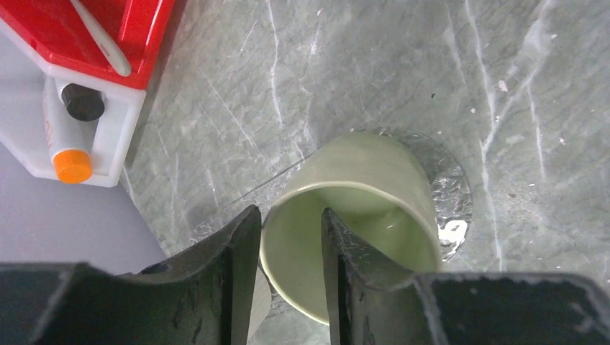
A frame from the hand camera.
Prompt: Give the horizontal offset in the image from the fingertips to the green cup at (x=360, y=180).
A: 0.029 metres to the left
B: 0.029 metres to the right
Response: B

